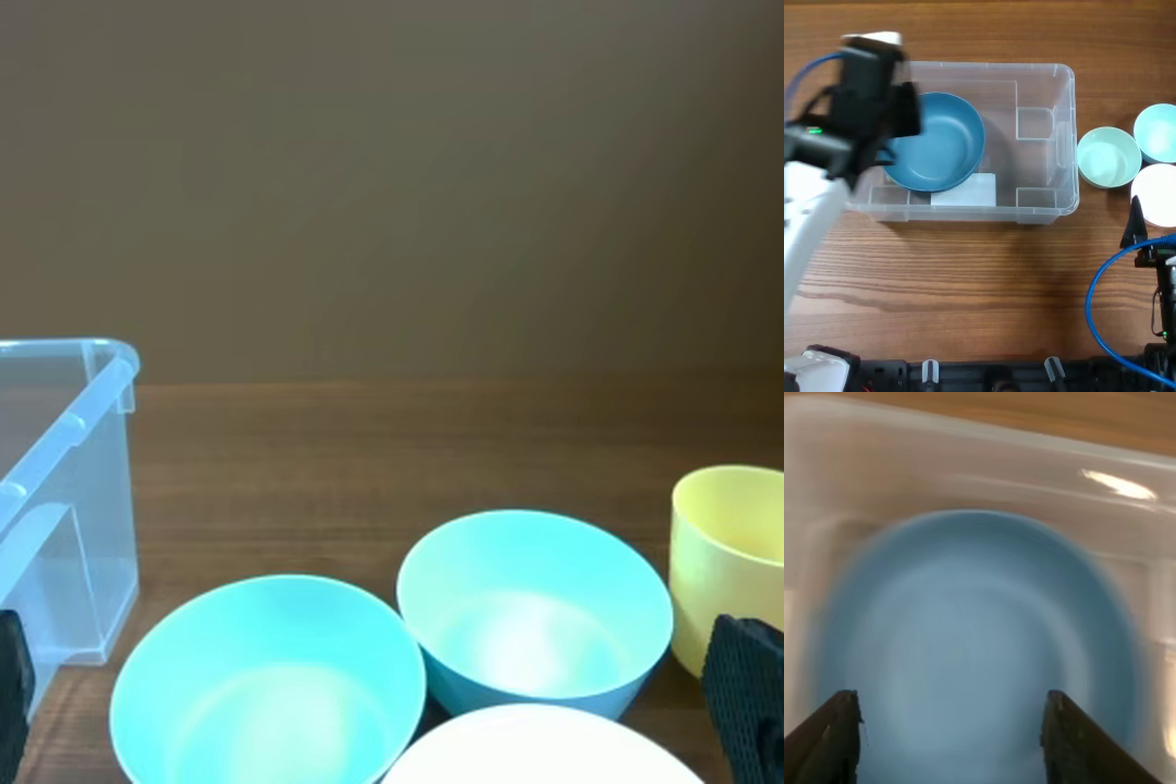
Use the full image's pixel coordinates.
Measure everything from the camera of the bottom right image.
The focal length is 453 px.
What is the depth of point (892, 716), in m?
0.291
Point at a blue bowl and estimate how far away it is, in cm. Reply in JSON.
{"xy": [975, 629], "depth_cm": 31.3}
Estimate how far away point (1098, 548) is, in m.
0.368
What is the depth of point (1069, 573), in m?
0.304
